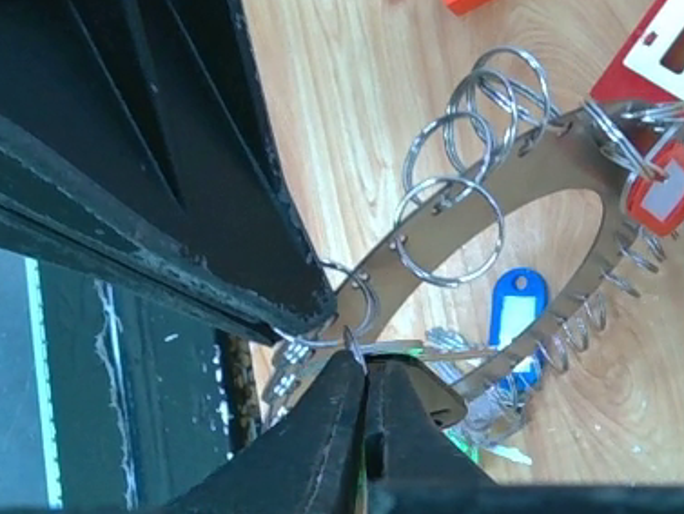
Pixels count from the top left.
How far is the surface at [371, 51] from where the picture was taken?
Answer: It's 36.4 cm away.
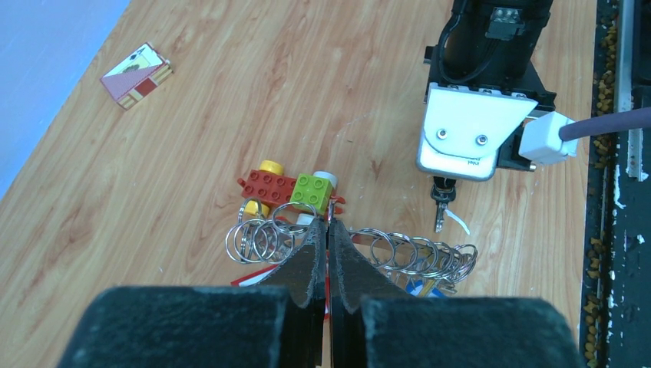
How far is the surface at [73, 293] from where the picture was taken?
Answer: It's 38.4 cm away.
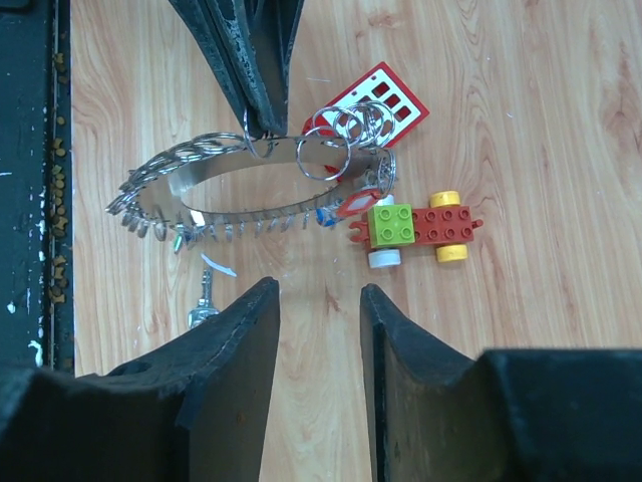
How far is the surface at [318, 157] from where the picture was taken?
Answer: It's 17.6 cm away.
